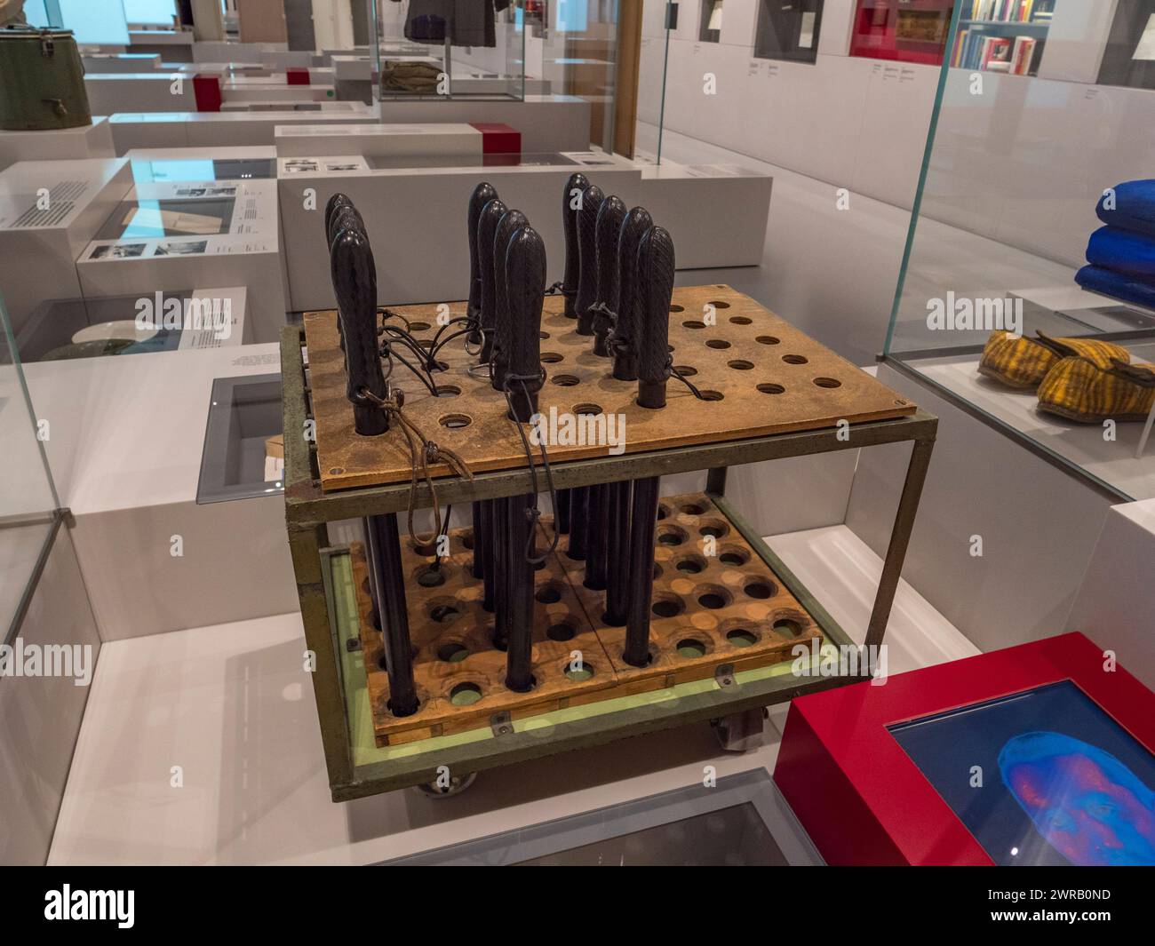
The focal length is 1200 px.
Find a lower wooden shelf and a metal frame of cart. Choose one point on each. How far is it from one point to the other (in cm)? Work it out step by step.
Lower wooden shelf: pixel (574, 629), depth ≈ 124.7 cm
Metal frame of cart: pixel (567, 475), depth ≈ 100.1 cm
Gap in the image plane ≈ 16.1 cm
Depth gap = 124.7 - 100.1 = 24.6 cm
Straight-line distance = sqrt(gap in the image plane^2 + depth gap^2) = sqrt(16.1^2 + 24.6^2) = 29.4 cm
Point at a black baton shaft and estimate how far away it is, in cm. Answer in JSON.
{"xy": [393, 610], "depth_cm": 109.2}
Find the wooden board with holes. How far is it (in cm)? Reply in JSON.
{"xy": [582, 383], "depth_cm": 111.0}
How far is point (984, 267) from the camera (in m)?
1.63
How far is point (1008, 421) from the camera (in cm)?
140.6
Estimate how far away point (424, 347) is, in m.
1.16
